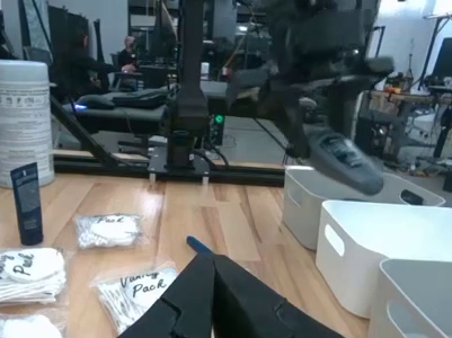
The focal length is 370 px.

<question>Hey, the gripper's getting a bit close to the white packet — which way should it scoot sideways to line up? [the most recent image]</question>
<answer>Left</answer>
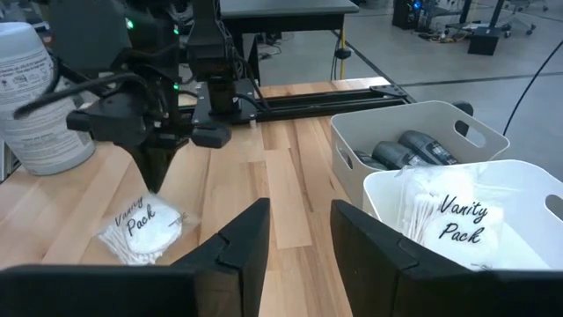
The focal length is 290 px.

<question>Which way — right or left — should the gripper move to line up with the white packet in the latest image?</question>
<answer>Left</answer>
